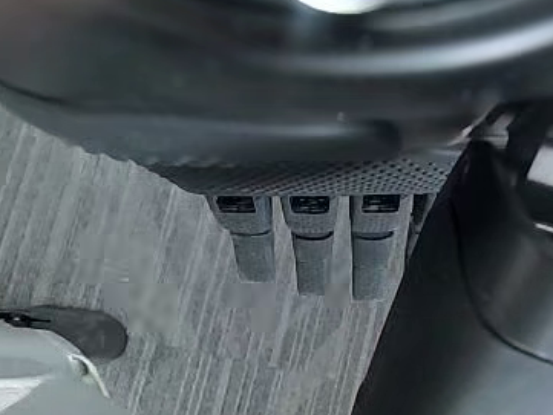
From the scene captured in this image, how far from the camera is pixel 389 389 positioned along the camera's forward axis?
5.6cm

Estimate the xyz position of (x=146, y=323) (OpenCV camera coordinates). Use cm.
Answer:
(-16.0, 14.6, 58.8)

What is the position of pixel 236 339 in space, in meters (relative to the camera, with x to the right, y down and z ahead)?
(-0.056, 0.182, 0.631)

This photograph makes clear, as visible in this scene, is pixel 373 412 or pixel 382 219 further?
pixel 382 219

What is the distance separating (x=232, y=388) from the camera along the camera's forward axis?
2.035ft

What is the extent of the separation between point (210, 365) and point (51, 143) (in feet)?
1.057

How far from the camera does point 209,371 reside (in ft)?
2.002

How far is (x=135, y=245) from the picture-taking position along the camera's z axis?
595 millimetres

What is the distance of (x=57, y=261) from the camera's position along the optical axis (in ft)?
1.839

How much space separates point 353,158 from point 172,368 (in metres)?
0.581

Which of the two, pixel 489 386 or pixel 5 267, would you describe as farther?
pixel 5 267

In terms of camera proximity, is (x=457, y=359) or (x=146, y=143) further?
(x=146, y=143)

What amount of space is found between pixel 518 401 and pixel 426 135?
36mm

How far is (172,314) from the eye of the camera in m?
0.602

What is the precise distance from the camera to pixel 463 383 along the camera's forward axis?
4.7cm

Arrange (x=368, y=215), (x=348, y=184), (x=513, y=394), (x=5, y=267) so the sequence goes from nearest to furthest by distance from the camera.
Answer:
(x=513, y=394) → (x=348, y=184) → (x=368, y=215) → (x=5, y=267)

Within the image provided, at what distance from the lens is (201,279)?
2.042 ft

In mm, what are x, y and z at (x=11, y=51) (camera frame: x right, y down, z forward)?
(-29, -17, 61)

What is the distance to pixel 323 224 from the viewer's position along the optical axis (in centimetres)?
15.4

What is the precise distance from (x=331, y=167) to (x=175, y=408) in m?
0.574

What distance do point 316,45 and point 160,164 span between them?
0.044 meters

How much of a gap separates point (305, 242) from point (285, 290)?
51.3 centimetres

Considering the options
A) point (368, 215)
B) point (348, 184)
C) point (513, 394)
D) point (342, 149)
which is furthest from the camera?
point (368, 215)
